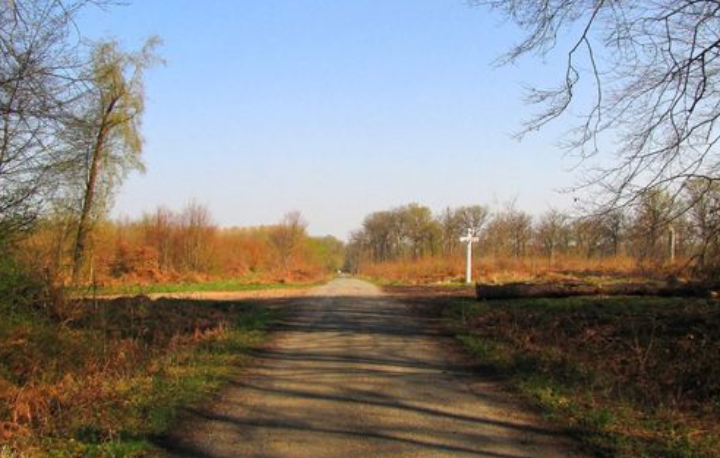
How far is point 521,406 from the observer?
727 centimetres

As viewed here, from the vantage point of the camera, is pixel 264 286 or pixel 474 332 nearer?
pixel 474 332

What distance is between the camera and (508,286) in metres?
19.3

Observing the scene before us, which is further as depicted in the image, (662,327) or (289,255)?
(289,255)

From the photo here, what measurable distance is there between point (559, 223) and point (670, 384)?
4163 mm

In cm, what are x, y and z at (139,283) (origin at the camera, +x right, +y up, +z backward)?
(-1322, -324, -3884)

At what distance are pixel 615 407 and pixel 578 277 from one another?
2418 cm

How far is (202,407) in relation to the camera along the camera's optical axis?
24.1 ft

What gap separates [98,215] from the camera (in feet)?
99.7

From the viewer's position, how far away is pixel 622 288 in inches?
673

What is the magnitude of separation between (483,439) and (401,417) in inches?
40.0

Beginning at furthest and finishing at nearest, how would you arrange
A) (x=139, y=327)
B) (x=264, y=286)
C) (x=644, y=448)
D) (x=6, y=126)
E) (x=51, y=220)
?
(x=264, y=286), (x=139, y=327), (x=51, y=220), (x=6, y=126), (x=644, y=448)

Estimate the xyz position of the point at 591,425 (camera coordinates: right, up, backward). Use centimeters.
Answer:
(228, -192, -639)

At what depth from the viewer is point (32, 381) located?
7.92 m

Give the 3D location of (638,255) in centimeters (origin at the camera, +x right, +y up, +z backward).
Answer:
(452, -43, -1047)

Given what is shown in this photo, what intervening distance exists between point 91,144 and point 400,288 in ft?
92.5

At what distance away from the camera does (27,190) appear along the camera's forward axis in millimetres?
8670

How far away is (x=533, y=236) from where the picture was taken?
5104cm

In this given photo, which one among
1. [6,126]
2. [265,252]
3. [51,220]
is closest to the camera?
[6,126]

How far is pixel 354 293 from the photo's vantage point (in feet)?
108

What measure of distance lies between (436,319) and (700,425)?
1022 cm

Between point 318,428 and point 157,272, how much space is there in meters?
40.2

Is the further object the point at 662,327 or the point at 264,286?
the point at 264,286
